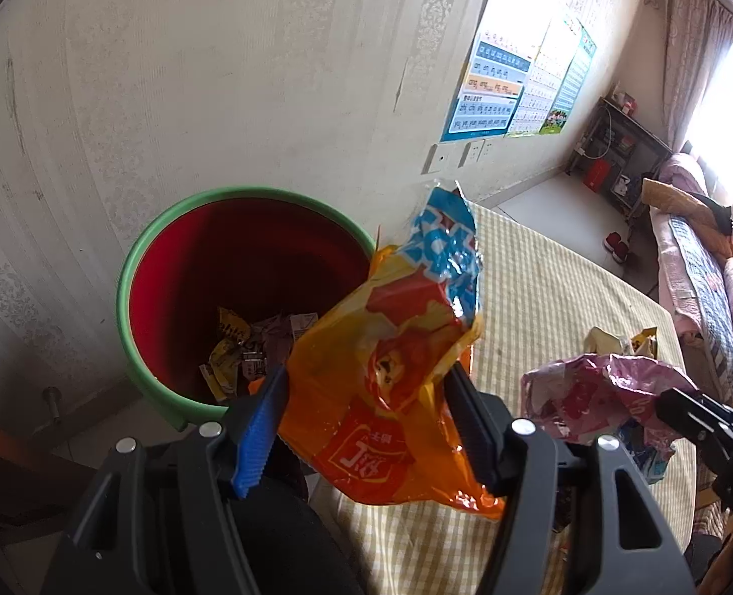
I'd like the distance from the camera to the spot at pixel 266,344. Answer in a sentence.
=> The distance between the camera and the spot at pixel 266,344 comes out to 411mm.
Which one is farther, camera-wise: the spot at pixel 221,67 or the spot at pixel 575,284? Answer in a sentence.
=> When the spot at pixel 221,67 and the spot at pixel 575,284 are compared by camera distance, the farther is the spot at pixel 575,284.
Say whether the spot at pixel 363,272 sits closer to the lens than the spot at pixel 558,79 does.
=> yes
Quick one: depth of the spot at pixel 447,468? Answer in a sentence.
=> In camera coordinates, the spot at pixel 447,468 has a depth of 97mm.
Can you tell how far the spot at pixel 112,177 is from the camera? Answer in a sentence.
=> From the viewpoint of this photo, the spot at pixel 112,177 is 266mm away.
